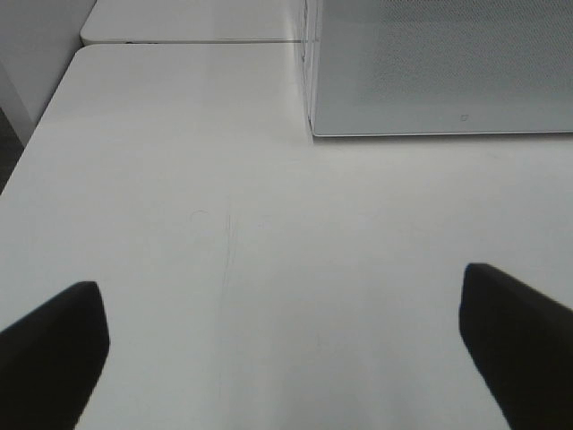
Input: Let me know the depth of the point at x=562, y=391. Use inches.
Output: 3.3 inches
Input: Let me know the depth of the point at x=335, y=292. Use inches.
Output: 16.0 inches
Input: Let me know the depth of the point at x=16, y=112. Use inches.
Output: 22.2 inches
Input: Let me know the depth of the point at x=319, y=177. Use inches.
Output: 19.9 inches
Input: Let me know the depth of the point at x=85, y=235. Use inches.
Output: 17.6 inches
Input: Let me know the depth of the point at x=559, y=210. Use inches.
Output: 18.8 inches
